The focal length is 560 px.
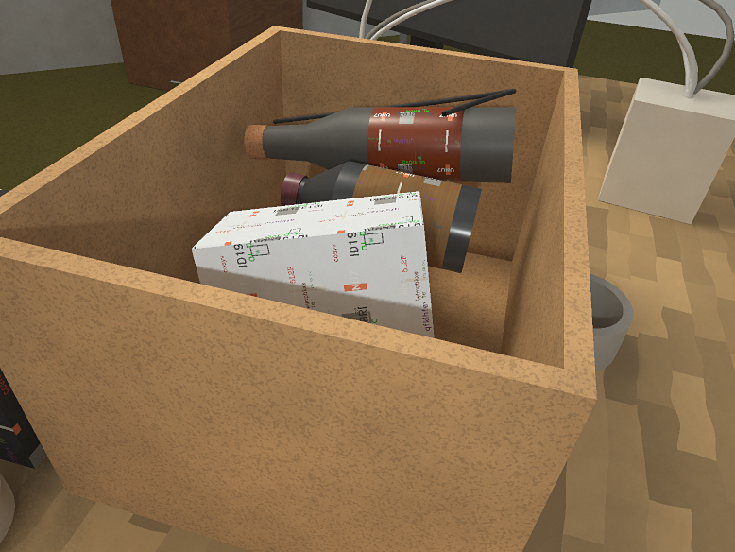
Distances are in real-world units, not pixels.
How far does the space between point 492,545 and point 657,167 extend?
1.930 feet

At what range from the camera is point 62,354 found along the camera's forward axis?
0.289 meters

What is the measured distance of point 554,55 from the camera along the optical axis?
84.0cm

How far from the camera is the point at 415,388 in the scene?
0.755ft

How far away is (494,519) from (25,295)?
0.251 m

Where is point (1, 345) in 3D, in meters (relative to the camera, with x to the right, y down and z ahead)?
(-0.197, 0.037, 0.300)

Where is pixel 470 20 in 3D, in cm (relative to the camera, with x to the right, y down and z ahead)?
(16.6, -41.3, 89.8)

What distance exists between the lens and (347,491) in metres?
0.293

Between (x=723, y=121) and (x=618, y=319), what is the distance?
1.021ft

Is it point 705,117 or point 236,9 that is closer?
point 705,117

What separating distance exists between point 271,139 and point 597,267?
1.316ft

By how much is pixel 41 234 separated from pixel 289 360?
0.562ft

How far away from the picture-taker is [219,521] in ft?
1.173

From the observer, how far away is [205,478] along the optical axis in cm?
32.8

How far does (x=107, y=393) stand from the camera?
0.300 m

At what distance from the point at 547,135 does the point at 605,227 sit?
0.771 feet

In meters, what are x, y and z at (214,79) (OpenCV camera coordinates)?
(-0.124, -0.159, 0.452)

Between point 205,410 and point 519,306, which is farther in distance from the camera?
point 519,306

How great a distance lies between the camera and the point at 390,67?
0.545 meters

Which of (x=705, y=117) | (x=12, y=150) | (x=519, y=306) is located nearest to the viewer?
(x=519, y=306)

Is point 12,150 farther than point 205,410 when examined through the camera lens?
Yes

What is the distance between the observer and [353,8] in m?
1.027

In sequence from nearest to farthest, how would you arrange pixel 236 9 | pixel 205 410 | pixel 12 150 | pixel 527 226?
pixel 205 410 → pixel 527 226 → pixel 12 150 → pixel 236 9
